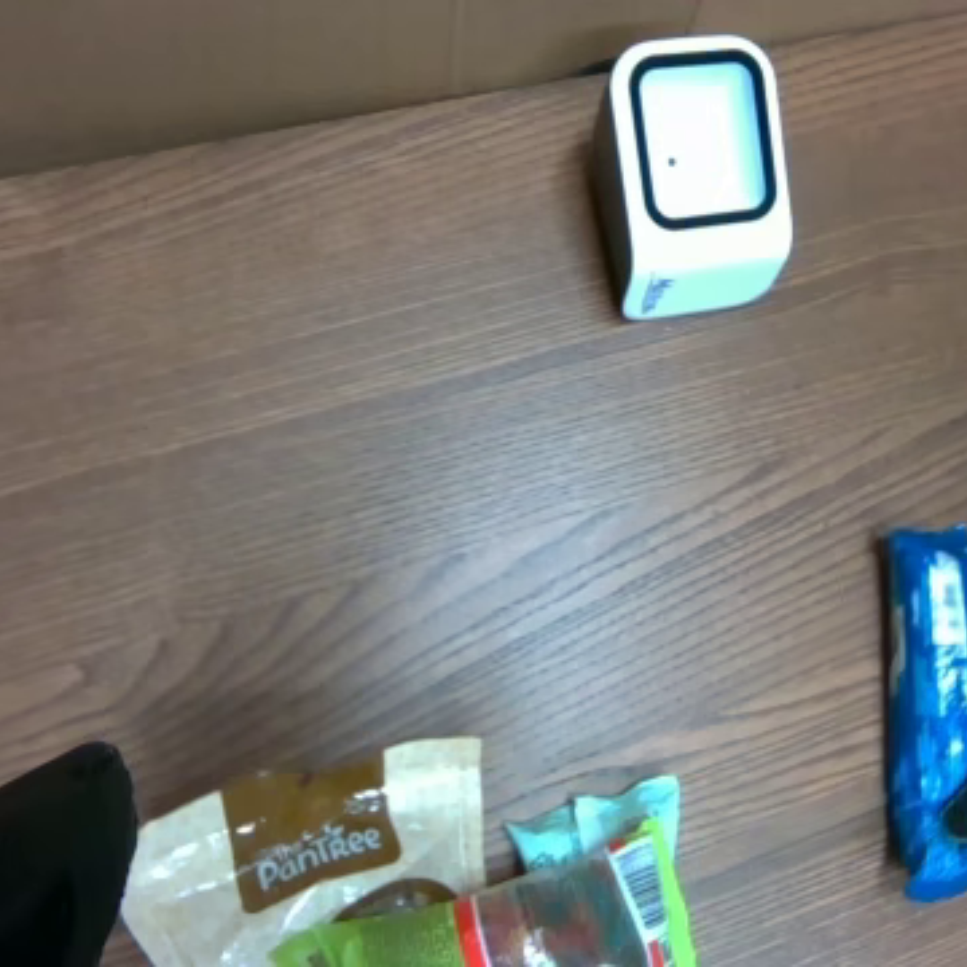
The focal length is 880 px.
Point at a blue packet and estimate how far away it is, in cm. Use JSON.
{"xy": [938, 670], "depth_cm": 44.8}
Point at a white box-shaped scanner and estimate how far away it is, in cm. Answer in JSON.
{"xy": [688, 170], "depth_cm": 44.2}
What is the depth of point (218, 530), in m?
0.435
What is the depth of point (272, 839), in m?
0.372
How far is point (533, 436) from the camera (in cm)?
47.4
